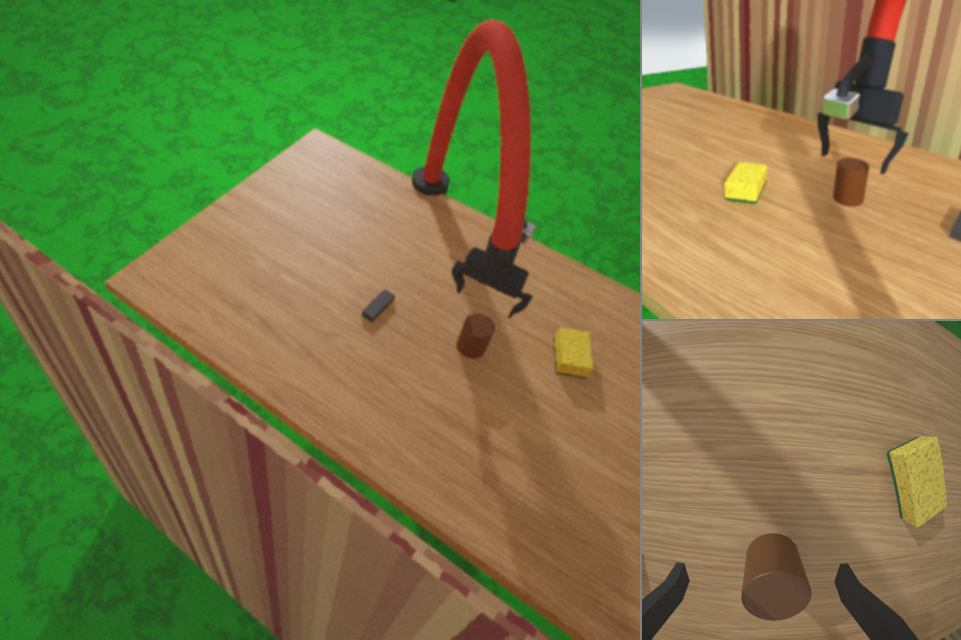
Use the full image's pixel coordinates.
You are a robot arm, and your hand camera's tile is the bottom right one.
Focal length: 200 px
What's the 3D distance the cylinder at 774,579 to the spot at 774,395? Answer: 16.2 centimeters.
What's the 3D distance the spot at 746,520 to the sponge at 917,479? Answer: 18.3 centimeters.
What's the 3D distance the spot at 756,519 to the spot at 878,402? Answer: 18.3 centimeters.
